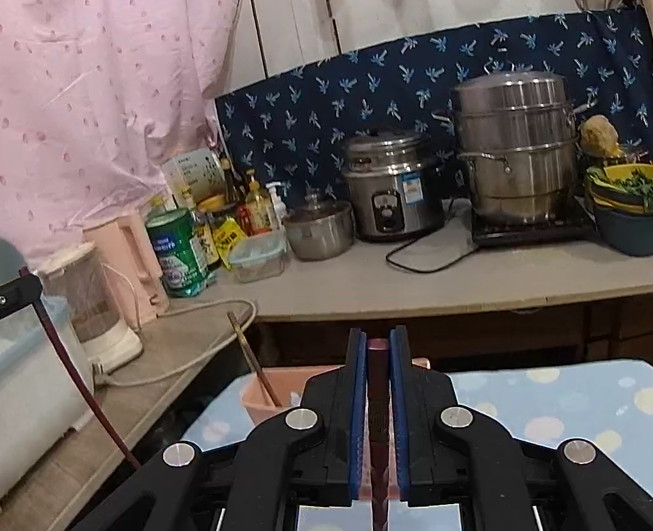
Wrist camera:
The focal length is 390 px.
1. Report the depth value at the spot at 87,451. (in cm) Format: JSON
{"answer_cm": 45.8}
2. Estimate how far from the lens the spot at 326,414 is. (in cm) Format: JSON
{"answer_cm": 8.3}
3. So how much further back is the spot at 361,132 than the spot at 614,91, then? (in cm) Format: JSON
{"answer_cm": 39.1}
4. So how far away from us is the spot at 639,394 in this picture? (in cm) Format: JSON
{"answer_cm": 37.1}
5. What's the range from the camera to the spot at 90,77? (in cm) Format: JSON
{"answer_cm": 82.3}
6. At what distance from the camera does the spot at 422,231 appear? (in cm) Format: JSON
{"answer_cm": 99.0}
